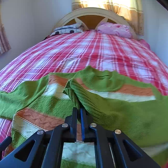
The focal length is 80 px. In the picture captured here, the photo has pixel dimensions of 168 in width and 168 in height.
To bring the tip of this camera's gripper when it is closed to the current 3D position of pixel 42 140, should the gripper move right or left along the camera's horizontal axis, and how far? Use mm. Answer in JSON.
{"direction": "left", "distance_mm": 25}

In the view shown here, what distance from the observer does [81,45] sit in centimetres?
52.1

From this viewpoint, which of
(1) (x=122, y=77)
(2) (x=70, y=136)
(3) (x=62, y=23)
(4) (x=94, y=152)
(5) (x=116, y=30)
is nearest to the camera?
(2) (x=70, y=136)

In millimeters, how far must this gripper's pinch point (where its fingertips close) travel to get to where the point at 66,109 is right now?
45

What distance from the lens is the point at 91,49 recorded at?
450mm

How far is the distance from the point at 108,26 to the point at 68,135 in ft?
4.58

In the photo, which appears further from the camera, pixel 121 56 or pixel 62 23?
pixel 62 23

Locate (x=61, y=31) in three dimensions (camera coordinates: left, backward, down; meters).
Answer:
(0.367, -1.132, -0.930)

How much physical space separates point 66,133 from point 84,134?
1.7cm

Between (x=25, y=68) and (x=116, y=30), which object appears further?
(x=116, y=30)

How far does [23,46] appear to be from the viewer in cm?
118.3

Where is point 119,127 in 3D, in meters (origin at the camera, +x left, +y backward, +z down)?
(-0.069, -0.123, 0.081)

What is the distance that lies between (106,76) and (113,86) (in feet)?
0.15

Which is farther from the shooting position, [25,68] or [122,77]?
[25,68]

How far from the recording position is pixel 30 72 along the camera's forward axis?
0.990 ft

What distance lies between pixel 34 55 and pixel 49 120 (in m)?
0.52

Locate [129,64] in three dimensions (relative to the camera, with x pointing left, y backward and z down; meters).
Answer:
(-0.211, -0.313, -0.091)

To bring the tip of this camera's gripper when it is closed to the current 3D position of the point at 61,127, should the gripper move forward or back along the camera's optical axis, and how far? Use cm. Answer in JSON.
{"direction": "back", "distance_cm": 5.9}

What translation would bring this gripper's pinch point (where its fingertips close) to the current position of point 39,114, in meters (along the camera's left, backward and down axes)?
(0.093, -0.027, 0.024)

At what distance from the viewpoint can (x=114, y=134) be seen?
0.06m

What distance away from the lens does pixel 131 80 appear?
0.740 feet

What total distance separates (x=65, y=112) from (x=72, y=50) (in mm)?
384

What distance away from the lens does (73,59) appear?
13.75 inches

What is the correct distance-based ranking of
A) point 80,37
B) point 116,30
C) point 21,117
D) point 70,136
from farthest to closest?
point 116,30 → point 80,37 → point 21,117 → point 70,136

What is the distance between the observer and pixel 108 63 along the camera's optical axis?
314 millimetres

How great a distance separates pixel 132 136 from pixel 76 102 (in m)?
0.13

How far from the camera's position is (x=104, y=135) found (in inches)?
2.38
